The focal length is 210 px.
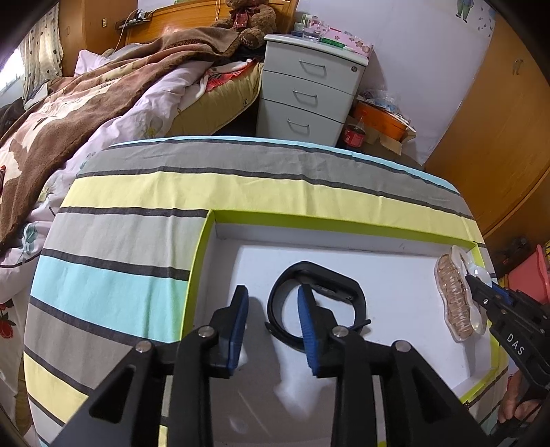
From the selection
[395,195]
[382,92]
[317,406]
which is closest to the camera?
[317,406]

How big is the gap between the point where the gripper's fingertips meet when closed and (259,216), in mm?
48

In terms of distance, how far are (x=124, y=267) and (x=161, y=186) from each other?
3.20 inches

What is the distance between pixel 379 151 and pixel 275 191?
1.020 metres

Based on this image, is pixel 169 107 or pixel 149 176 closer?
pixel 149 176

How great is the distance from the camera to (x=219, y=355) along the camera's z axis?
0.226ft

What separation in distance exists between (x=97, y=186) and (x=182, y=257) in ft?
0.460

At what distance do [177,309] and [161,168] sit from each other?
0.139m

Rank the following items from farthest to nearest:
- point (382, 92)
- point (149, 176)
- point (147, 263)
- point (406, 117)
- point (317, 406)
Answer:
point (406, 117)
point (382, 92)
point (149, 176)
point (147, 263)
point (317, 406)

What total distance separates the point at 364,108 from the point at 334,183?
94.2 centimetres

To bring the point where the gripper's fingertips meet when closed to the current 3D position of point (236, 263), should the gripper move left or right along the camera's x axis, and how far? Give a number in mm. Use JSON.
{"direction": "left", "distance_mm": 24}

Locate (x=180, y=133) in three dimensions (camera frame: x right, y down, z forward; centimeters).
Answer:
(-26.1, -29.7, 51.5)

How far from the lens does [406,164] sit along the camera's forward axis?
1.144 metres

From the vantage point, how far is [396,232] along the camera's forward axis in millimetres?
145

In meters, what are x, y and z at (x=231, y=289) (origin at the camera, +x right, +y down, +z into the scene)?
(-0.026, 0.034, 0.133)

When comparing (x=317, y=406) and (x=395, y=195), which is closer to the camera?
(x=317, y=406)

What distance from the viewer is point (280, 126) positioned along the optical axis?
2.847ft

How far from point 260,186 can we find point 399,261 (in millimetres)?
143

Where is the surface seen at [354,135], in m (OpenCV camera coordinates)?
(0.383, -0.471, 0.850)

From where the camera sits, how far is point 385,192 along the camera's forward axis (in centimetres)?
21.1

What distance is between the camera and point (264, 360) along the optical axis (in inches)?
4.41

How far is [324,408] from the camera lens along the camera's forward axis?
9.8 centimetres

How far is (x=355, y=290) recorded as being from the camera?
0.124 metres

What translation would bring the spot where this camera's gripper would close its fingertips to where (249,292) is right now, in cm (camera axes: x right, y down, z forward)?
(-1.4, 0.1, 0.3)

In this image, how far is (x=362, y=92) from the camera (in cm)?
89.2

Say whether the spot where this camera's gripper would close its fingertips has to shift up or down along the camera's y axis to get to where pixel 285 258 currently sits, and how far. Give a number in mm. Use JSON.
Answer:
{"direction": "up", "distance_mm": 19}
